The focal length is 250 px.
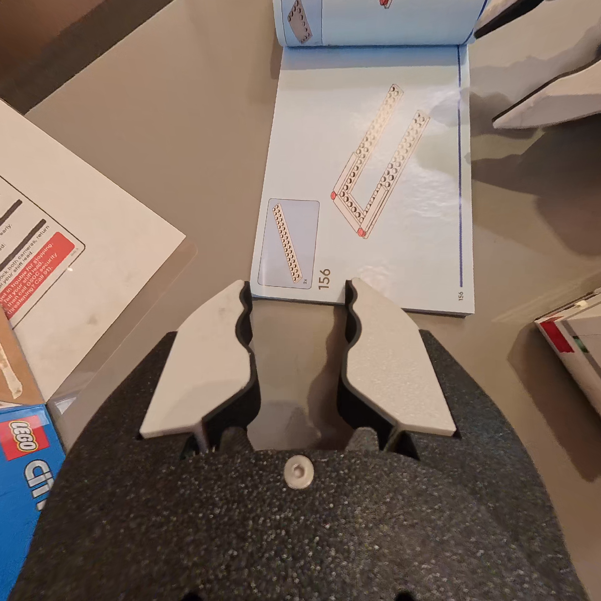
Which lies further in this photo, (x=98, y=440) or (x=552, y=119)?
(x=552, y=119)

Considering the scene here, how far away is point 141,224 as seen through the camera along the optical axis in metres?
0.17

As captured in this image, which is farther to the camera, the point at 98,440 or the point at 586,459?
the point at 586,459

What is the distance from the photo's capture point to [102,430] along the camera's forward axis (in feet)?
0.20

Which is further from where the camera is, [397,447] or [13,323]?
[13,323]

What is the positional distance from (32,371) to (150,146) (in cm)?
16.7

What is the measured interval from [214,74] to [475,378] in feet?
0.89

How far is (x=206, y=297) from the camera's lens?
157 mm

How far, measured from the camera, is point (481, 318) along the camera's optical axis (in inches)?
5.57

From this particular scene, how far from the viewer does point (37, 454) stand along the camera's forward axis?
0.431 ft

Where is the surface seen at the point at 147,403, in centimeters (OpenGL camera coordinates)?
(-4.1, -2.7, -6.7)

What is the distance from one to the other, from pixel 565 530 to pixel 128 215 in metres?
0.30

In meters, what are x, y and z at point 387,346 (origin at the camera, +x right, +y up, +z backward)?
(0.029, -0.015, -0.084)

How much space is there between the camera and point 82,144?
0.19 metres

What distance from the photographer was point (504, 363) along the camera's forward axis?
0.446 ft

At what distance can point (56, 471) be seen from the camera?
13.4 centimetres

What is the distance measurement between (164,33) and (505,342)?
32.9 cm

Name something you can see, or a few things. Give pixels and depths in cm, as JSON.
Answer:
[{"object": "blue toy box", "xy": [23, 471], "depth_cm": 12.2}, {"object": "laminated white sheet", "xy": [65, 260], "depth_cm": 17.0}, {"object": "grey table", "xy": [195, 130], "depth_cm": 18.1}, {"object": "open light-blue instruction booklet", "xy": [374, 162], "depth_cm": 16.1}]
